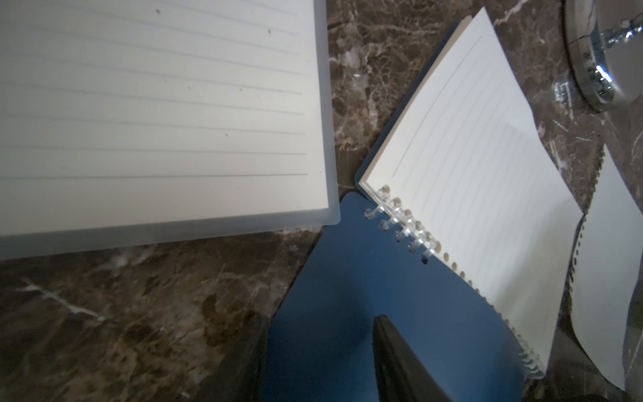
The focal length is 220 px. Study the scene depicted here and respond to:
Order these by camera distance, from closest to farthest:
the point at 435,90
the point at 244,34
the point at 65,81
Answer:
the point at 65,81, the point at 244,34, the point at 435,90

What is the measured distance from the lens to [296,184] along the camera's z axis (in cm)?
10.1

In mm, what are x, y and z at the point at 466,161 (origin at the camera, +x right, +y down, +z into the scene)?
(99, -24, 151)

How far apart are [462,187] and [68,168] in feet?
0.625

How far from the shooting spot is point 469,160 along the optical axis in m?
0.152

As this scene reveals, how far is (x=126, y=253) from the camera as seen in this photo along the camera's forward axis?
8.1 centimetres

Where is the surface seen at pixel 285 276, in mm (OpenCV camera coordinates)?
(-15, 33, 103)

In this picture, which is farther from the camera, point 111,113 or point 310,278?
point 310,278

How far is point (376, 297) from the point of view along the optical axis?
11.7 centimetres

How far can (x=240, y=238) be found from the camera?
0.096 m

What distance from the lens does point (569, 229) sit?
215 mm

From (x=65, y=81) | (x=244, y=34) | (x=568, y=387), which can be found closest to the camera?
(x=65, y=81)

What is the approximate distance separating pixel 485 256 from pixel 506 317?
46 mm

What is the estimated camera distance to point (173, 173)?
0.083 metres

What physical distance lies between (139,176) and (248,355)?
0.222 feet

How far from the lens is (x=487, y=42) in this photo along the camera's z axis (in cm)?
16.7

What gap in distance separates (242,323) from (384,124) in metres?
0.119

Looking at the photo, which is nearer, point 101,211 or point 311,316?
point 101,211

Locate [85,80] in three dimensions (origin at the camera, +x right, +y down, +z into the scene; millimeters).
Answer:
(-76, -37, 74)

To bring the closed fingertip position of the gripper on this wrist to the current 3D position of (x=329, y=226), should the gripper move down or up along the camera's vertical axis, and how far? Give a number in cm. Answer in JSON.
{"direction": "up", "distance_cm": 3.8}

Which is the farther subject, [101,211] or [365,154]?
[365,154]

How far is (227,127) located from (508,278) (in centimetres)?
20.6

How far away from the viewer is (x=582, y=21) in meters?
0.221

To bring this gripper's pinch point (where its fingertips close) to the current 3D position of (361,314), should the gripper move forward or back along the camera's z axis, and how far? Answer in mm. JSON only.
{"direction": "forward", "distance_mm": 18}

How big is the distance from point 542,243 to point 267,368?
9.13 inches

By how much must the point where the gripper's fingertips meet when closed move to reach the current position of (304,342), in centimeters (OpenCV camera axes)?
(-0.7, 0.9, 0.6)

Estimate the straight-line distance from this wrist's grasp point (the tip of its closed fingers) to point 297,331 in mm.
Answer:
12
